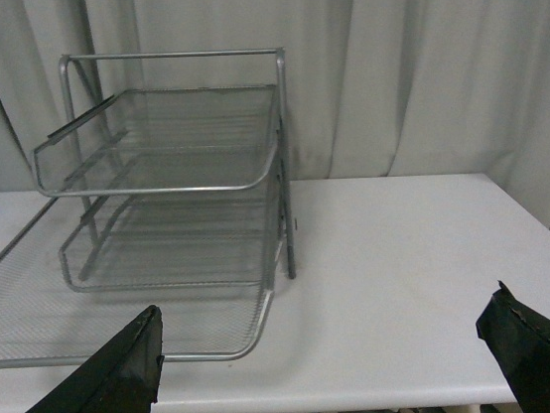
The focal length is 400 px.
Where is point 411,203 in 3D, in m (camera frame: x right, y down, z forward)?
(0.237, -0.006, 0.687)

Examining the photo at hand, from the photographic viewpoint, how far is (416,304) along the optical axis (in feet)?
1.568

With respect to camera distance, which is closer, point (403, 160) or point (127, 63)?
point (127, 63)

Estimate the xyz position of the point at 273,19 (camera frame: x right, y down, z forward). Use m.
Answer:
(-0.002, -0.298, 0.635)

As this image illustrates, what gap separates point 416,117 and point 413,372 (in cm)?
47.3

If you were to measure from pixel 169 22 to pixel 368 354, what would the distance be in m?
0.569

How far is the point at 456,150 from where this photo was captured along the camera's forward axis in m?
0.756

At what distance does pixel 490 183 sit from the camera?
73.9 centimetres

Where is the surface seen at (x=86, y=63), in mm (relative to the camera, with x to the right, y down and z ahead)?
(-302, -230, 638)

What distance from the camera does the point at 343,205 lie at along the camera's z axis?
686 millimetres

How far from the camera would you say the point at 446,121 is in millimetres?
725

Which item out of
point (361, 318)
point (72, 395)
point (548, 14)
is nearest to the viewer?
point (72, 395)

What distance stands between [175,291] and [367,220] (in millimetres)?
323

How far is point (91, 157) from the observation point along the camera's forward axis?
1.667 feet

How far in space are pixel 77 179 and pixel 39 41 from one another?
32.6cm

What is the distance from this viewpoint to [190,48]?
2.154 ft

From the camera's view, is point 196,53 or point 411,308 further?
point 196,53

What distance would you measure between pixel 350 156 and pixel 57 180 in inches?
20.05

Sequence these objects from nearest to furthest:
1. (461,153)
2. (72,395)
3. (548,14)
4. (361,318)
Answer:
(72,395), (361,318), (548,14), (461,153)

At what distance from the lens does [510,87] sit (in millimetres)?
665

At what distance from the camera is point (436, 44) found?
25.46 inches

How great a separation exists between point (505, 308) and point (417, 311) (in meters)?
0.408

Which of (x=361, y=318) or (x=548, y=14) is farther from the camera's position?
(x=548, y=14)
